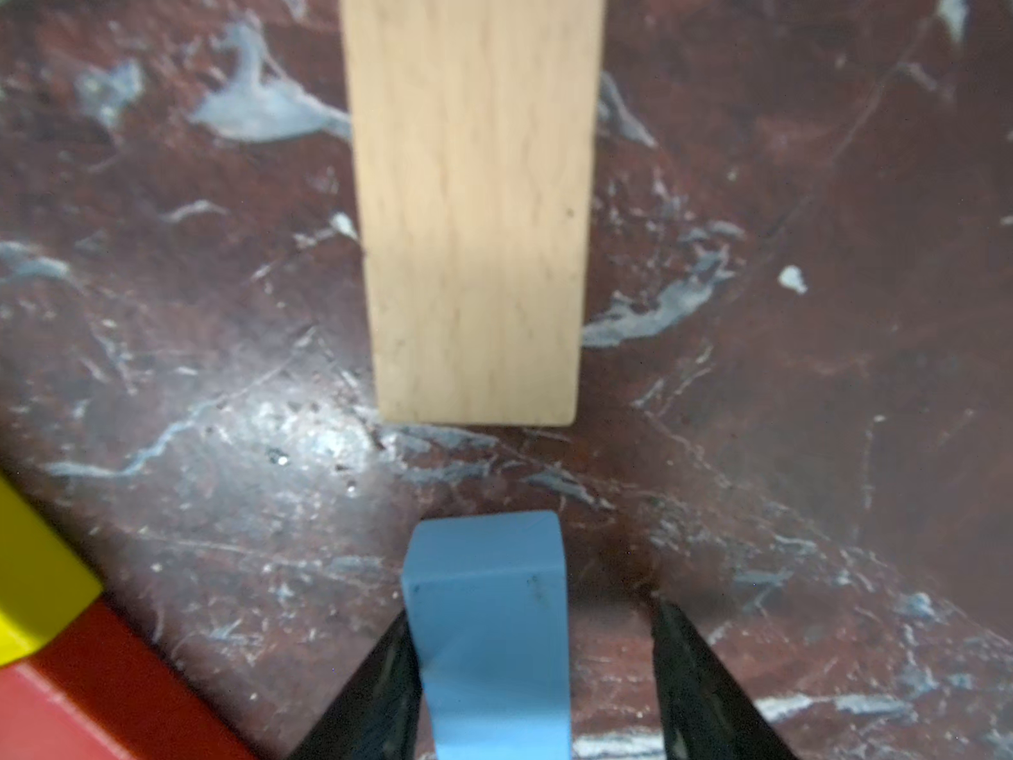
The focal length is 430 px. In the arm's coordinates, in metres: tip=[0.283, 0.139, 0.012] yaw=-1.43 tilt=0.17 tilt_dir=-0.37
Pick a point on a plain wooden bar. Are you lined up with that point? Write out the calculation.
Plain wooden bar: at (470, 198)
Where the gripper would land: (540, 624)
Gap right in the picture ≈ -0.010 m
Gap up in the picture ≈ 0.080 m
Picture right, in the arm's axes = (cos(yaw), sin(yaw)) = (cos(-1.43), sin(-1.43)) = (0.140, -0.990)
Picture up, in the arm's axes = (-sin(yaw), cos(yaw)) = (0.990, 0.140)
Move = gap right × picture right + gap up × picture up = -0.010 × (0.140, -0.990) + 0.080 × (0.990, 0.140) = (0.078, 0.021) m
New position = tip + move = (0.283, 0.139) + (0.078, 0.021) = (0.361, 0.160) m
Distance to move = √(0.078² + 0.021²) = 0.081 m
Lined up (within 0.02 m)? 0.081 ≥ 0.02, so no
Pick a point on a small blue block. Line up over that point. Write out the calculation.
Small blue block: at (486, 641)
Where the gripper would land: (540, 624)
Gap right in the picture ≈ -0.011 m
Gap up in the picture ≈ 0.010 m (measured in the arm's xy plane; from this camera angle, the point appears below the landing spot)
Picture right, in the arm's axes = (cos(yaw), sin(yaw)) = (cos(-1.43), sin(-1.43)) = (0.140, -0.990)
Picture up, in the arm's axes = (-sin(yaw), cos(yaw)) = (0.990, 0.140)
Move = gap right × picture right + gap up × picture up = -0.011 × (0.140, -0.990) + 0.010 × (0.990, 0.140) = (0.008, 0.012) m
New position = tip + move = (0.283, 0.139) + (0.008, 0.012) = (0.291, 0.151) m
Distance to move = √(0.008² + 0.012²) = 0.014 m
Already lined up (within 0.02 m)? 0.014 < 0.02, so yes
